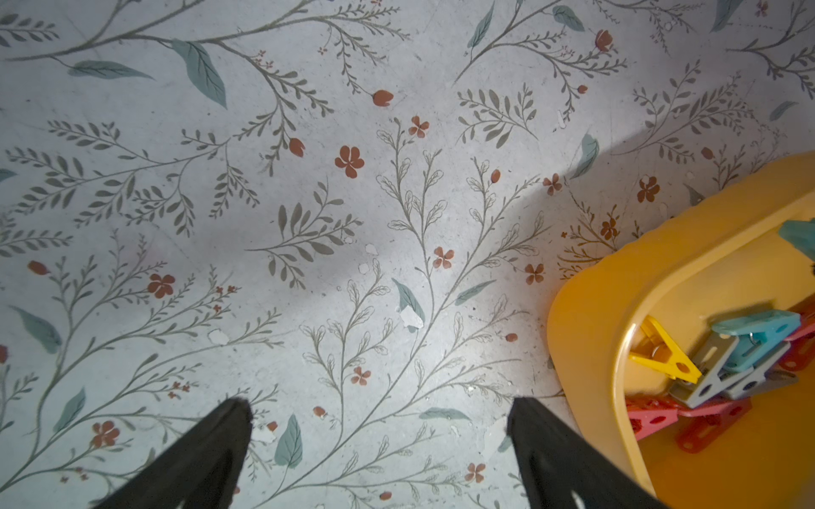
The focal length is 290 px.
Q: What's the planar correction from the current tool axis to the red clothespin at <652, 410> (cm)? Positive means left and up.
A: (-16.5, -7.8)
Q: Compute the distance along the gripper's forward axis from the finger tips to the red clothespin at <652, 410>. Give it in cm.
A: 5.7
